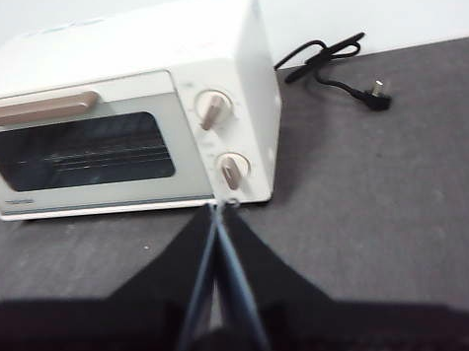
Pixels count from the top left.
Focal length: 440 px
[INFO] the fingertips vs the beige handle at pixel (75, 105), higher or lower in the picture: lower
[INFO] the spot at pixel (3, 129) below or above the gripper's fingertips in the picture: above
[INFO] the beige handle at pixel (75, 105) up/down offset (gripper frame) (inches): down by 2.4
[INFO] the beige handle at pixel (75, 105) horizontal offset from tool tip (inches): left by 5.3
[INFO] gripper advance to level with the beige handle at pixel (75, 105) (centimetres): 29.0
